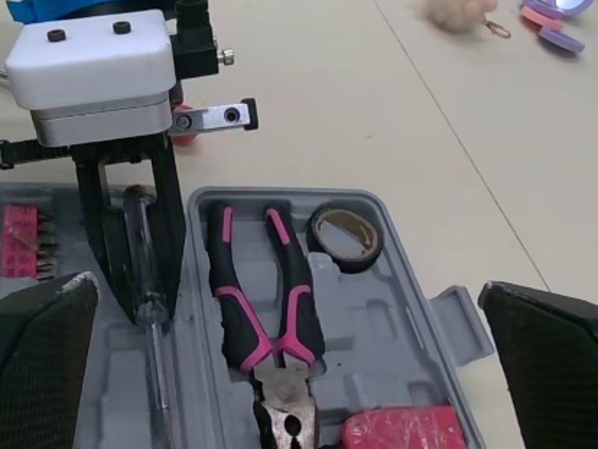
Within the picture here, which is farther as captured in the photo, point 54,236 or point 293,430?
point 54,236

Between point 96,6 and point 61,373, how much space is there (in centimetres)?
16.8

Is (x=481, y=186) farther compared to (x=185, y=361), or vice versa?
(x=481, y=186)

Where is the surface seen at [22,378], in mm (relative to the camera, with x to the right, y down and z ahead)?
(-33, 19, 64)

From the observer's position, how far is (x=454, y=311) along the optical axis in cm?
29.0

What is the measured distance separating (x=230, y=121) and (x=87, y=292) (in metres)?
0.148

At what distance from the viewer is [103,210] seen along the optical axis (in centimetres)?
23.1

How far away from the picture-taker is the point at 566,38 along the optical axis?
22.88 inches

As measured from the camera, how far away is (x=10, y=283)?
0.786 ft

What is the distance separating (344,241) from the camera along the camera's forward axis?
12.78 inches

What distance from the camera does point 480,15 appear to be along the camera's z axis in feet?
1.779

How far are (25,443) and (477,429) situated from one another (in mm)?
235

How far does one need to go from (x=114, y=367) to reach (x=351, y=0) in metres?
0.434

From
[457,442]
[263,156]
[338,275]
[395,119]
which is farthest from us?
[395,119]

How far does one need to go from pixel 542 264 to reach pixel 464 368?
11.4 cm

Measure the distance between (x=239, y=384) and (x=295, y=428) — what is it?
3.1 centimetres

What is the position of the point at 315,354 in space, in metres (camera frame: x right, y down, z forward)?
(0.007, 0.061, 0.264)

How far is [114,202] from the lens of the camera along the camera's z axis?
10.46 inches

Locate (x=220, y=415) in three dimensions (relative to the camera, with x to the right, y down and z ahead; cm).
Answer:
(-3.3, 8.0, 23.0)

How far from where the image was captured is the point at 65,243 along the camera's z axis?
0.275 metres

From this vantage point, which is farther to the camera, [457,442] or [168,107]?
[457,442]

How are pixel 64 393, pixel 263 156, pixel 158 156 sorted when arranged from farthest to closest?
pixel 263 156, pixel 158 156, pixel 64 393

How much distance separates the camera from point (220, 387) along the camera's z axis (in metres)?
0.238
